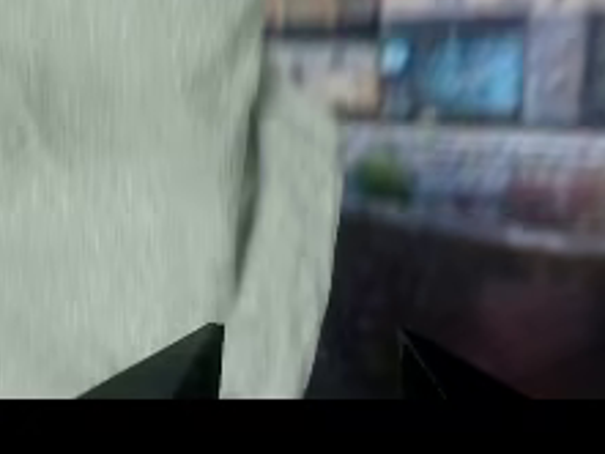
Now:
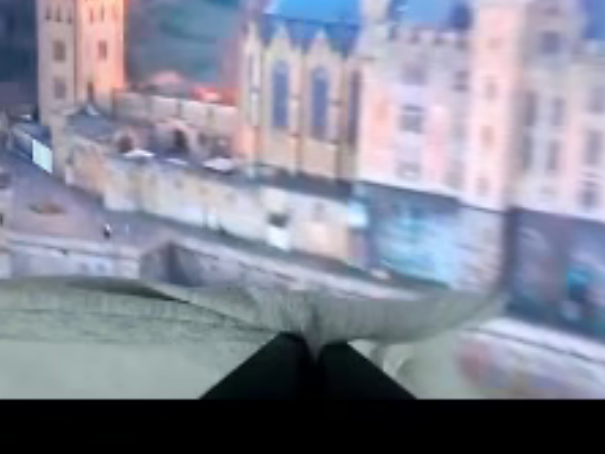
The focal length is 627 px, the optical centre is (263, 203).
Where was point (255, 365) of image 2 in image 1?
on the gripper
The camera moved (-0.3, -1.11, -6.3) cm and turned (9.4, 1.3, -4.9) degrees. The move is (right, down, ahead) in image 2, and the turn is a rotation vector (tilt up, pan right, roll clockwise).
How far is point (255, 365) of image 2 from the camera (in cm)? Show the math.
Same point in image 1: it moves with the camera, so can't triangulate
Depth by eye ≈ 13.2 cm
